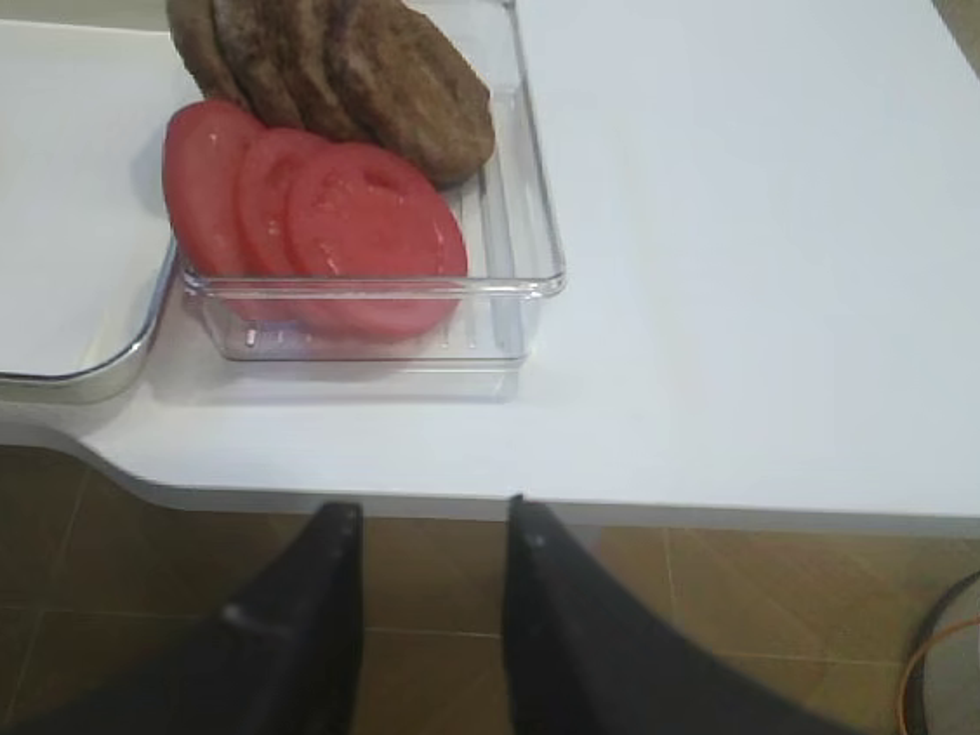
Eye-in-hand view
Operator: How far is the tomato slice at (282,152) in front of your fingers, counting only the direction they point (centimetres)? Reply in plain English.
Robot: Ignoring sideways offset, the tomato slice at (282,152) is ahead of the fingertips along the gripper's pointing direction by 23 centimetres.
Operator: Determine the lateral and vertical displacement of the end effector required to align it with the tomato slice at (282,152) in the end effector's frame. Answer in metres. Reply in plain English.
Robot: The in-plane displacement from the gripper axis to the tomato slice at (282,152) amounts to 0.06 metres to the left and 0.03 metres up.
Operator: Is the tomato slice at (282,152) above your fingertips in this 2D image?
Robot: Yes.
